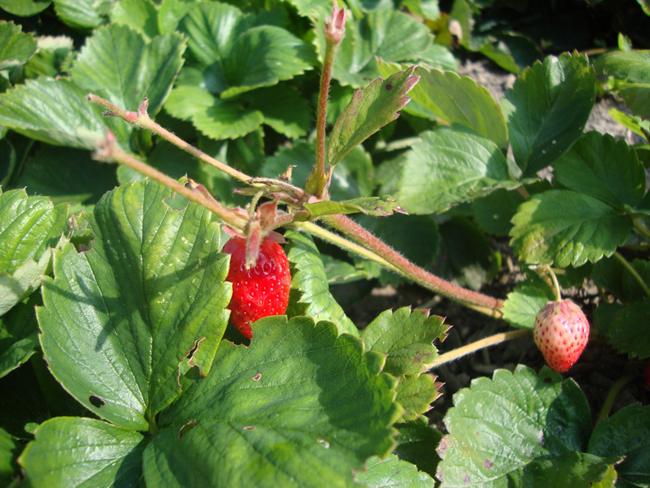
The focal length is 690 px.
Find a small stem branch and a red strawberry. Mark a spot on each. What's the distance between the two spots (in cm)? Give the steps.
Small stem branch: at (415, 270), depth ≈ 23.5 cm
Red strawberry: at (257, 284), depth ≈ 20.1 cm
Offset across the image ≈ 5.1 cm
Depth offset = 23.5 - 20.1 = 3.4 cm
Distance = sqrt(offset across the image^2 + depth offset^2) = sqrt(5.1^2 + 3.4^2) = 6.1 cm
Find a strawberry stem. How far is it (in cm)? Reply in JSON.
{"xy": [478, 347], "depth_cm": 24.3}
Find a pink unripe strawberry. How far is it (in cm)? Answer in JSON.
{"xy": [561, 334], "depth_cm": 22.7}
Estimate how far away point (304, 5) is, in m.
0.29
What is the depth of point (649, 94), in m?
0.23
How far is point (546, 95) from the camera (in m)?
0.25
